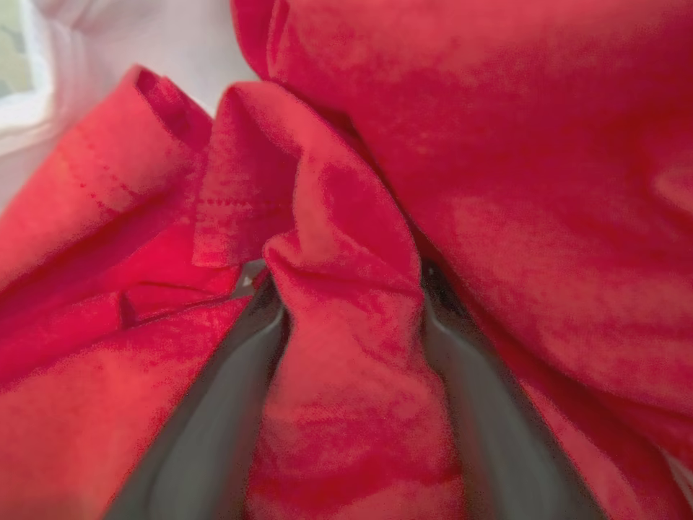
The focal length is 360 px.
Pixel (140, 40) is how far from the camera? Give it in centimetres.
8.4 cm from the camera.

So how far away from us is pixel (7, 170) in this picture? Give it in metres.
0.074 m.

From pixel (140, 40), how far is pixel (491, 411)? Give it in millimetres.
Approximately 117 mm.

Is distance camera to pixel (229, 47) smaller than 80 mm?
No.

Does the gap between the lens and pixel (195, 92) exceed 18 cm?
No.

